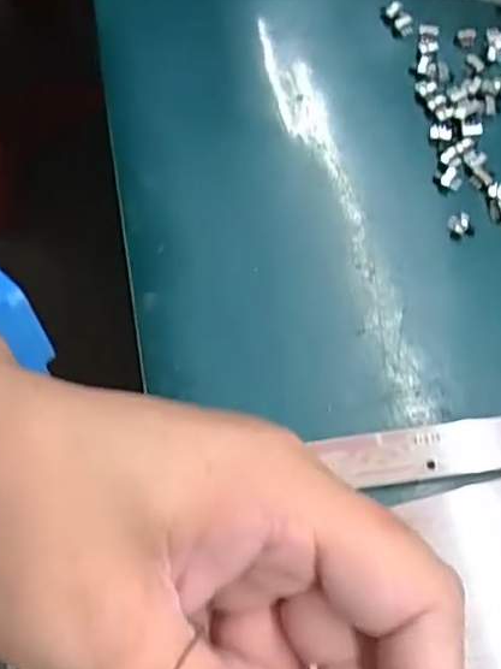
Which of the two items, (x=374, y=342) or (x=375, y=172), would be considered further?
(x=375, y=172)

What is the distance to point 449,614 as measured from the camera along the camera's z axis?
0.14m

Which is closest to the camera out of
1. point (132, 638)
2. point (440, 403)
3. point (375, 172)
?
point (132, 638)

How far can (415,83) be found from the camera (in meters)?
0.33

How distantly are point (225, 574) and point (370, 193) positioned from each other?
19.9cm

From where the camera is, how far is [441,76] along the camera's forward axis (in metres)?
0.33

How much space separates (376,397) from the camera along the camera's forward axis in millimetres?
269

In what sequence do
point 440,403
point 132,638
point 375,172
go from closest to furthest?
point 132,638
point 440,403
point 375,172

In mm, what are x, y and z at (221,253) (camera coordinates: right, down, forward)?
(-12, -33, 291)

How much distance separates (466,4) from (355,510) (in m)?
0.29

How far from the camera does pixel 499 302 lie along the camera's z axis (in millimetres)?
286

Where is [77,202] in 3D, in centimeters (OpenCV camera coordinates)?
(-44.1, -33.8, 183.0)

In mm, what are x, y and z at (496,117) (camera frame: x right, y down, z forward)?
(112, -99, 320)

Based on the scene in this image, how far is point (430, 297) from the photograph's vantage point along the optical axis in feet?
0.94

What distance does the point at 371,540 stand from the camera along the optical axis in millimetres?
143

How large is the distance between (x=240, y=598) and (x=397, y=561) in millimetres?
46

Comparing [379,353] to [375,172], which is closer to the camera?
[379,353]

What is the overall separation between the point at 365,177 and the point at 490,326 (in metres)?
0.08

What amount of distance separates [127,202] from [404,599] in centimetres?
20.5

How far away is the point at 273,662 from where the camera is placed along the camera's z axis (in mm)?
170

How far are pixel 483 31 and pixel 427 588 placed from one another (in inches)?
11.37

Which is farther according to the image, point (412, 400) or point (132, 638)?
point (412, 400)

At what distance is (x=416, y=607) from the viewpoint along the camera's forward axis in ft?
0.47
